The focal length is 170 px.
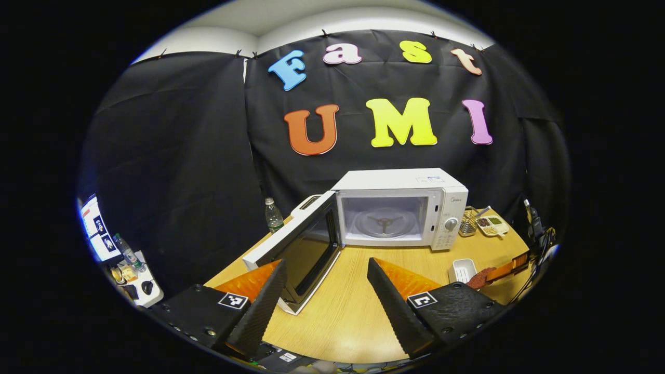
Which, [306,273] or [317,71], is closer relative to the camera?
[306,273]

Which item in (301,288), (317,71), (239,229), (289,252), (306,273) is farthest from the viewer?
(239,229)

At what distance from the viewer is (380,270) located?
11.7 centimetres

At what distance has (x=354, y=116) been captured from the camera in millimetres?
757

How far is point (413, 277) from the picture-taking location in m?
0.099

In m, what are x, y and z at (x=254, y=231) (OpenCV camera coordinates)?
(-0.480, 0.295, 0.927)

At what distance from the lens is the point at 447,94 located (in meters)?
0.575

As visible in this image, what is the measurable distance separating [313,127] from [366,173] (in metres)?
0.417

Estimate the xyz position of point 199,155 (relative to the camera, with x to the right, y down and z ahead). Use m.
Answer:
(-0.685, -0.201, 0.643)

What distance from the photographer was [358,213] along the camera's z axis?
0.685 meters

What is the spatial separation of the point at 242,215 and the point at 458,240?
3.515 feet

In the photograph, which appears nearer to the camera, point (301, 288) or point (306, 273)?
point (301, 288)

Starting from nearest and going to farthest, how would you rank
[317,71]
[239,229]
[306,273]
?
[306,273] < [317,71] < [239,229]

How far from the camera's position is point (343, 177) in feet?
1.980

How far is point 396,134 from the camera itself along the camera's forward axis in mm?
734

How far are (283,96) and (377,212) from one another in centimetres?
86.4

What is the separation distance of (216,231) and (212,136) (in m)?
0.597

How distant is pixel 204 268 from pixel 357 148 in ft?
3.828

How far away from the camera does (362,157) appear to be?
0.808m

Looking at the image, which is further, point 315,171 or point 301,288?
point 315,171

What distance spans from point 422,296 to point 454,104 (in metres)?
0.975

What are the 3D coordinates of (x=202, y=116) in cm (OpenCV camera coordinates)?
(-69.6, -44.8, 60.7)

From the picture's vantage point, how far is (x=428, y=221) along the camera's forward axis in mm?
427
